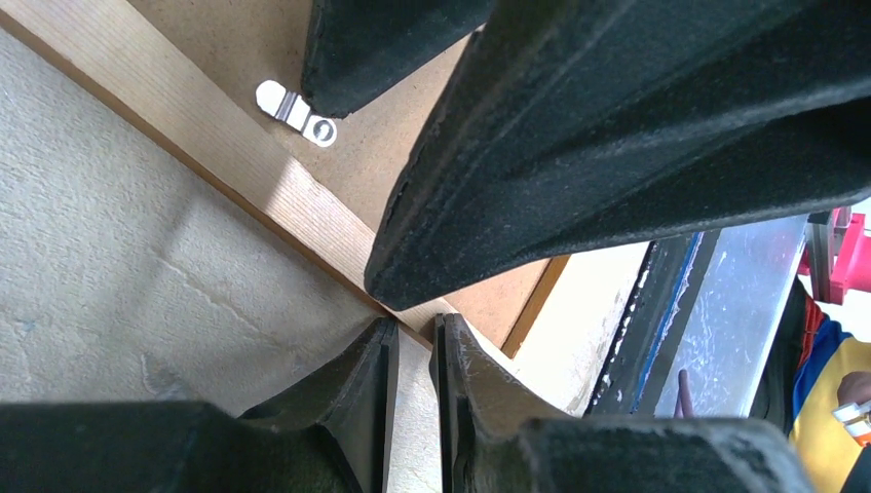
Along the tool's pointing axis, how far past the tip is the small metal clip near 279,102? Reply in plain English.
Projected onto the approach axis, the distance from the fingertips to the small metal clip near 279,102 comes to 14 mm.
Where does the small metal clip near 279,102 sit, left or right, with respect to the gripper? Reply in plain English.
Relative to the end effector, the small metal clip near 279,102 falls on the left.
